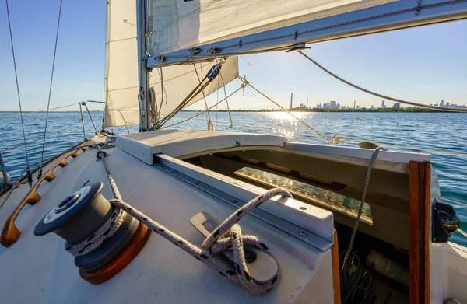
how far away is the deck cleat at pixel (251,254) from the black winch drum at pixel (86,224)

24.5 centimeters

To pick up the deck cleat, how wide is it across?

3.3 centimeters

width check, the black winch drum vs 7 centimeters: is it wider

yes

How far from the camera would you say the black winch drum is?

38.2 centimeters

